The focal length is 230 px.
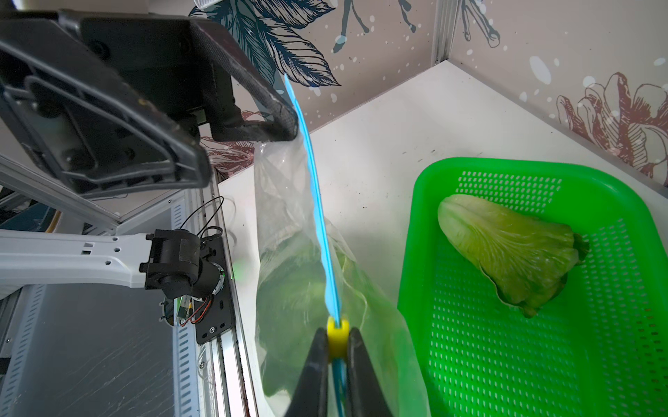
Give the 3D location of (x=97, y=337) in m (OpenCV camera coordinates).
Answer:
(-0.484, 0.250, 0.477)

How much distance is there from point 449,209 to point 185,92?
1.186 feet

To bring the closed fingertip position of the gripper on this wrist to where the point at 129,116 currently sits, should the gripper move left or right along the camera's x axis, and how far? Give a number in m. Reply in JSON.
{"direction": "left", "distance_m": 0.078}

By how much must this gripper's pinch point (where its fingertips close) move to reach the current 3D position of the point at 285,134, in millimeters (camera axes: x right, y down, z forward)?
(-30, -90, 44)

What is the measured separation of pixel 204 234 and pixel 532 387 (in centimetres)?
62.9

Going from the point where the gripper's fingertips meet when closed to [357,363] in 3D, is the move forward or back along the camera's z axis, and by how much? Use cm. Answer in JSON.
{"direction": "back", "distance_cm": 2.1}

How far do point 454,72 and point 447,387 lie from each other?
26.10 inches

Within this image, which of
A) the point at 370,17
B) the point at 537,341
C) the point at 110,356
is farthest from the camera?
the point at 370,17

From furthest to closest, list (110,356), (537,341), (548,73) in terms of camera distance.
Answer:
(548,73), (110,356), (537,341)

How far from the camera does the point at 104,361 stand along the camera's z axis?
44.8cm

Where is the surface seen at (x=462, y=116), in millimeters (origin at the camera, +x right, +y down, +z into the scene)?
(295, -193, 543)

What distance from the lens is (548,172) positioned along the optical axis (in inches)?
13.17

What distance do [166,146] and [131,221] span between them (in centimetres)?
72.3

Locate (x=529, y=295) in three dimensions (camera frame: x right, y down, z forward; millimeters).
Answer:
(226, 97, 273)

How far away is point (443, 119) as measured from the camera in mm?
553

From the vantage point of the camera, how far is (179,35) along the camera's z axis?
13.3cm

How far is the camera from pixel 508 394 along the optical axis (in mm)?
300

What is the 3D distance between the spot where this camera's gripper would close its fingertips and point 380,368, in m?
0.04

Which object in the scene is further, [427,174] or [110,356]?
[110,356]

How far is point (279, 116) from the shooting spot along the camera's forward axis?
13.4 cm

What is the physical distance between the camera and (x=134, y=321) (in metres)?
0.48

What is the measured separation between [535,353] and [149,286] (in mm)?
556

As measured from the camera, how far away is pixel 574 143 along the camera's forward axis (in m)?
0.45

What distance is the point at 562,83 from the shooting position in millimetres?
472

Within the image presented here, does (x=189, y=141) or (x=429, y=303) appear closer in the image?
(x=189, y=141)

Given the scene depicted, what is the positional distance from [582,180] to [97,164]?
49.6cm

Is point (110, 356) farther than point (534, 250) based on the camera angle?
Yes
